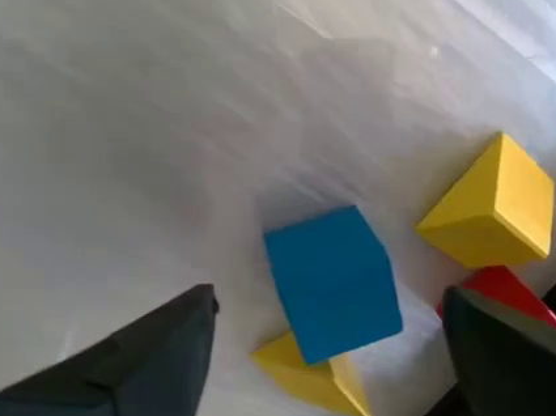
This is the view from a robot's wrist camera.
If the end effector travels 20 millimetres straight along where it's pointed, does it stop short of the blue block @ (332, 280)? no
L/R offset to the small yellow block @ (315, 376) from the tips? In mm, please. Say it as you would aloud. three millimetres to the left
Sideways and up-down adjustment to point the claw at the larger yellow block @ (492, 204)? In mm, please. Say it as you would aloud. forty-three millimetres to the right, twenty-two millimetres up
